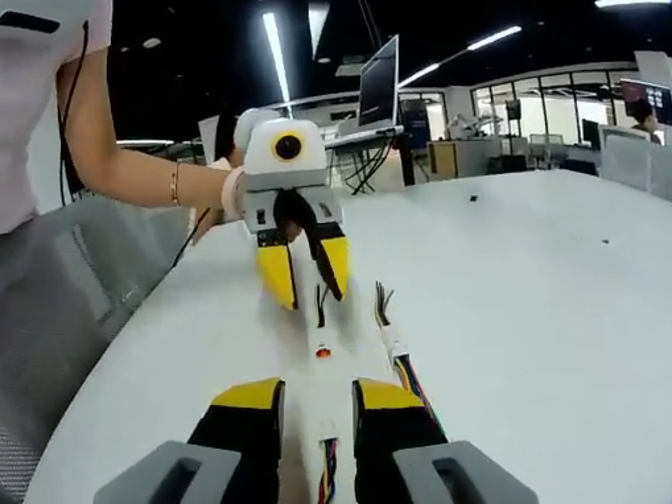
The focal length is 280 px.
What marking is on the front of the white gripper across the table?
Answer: It has a yellow ring around a dark round lens.
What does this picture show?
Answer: It shows a gripper's view of a white table with colourful wires on it, with a second yellow-tipped gripper facing the camera.
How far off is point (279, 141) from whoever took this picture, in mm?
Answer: ~226 millimetres
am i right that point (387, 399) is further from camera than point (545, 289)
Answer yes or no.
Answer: No
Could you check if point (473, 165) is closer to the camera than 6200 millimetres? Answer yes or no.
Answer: Yes
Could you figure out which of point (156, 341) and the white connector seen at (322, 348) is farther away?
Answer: Point (156, 341)
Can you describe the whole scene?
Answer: Two grippers with yellow-tipped jaws face each other over a white table where bundles of coloured wires with white connectors are lying. A person in a light top stands on the left with an arm stretched towards the far gripper. Behind them is an office-like room with a monitor, chairs, windows and bright strip lights on a dark ceiling.
